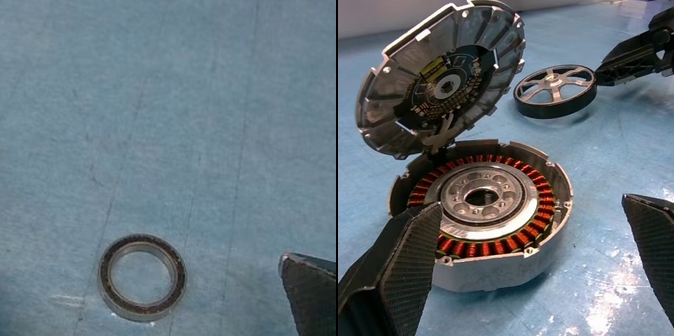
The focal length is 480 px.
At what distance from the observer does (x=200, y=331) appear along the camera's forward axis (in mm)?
117

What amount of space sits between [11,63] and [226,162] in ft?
0.274

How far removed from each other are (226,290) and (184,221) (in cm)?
2.3

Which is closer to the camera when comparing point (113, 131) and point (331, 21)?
point (113, 131)

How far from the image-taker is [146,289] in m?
0.122

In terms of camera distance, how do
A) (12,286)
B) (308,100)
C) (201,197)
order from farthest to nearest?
1. (308,100)
2. (201,197)
3. (12,286)

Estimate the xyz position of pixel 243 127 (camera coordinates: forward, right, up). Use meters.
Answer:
(0.164, 0.024, 0.013)

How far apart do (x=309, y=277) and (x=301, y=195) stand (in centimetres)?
5.5

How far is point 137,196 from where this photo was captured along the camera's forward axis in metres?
0.142

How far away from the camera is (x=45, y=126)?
153 millimetres

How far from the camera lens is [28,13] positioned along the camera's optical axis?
19.2 centimetres

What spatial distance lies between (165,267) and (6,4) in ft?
0.437

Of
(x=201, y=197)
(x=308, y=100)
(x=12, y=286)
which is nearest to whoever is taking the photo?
(x=12, y=286)

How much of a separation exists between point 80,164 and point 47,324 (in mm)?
51

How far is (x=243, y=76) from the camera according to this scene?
0.184m

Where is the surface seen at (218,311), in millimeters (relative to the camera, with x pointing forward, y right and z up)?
(121, 12, -36)

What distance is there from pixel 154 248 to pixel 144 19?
10.5cm

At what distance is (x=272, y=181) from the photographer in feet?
0.498

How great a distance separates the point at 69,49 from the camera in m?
0.179

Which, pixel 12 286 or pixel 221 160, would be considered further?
pixel 221 160

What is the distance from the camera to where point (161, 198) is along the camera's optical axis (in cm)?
14.1

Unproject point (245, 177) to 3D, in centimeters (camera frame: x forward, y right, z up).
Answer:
(15.1, 2.3, -0.3)

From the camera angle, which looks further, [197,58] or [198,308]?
[197,58]
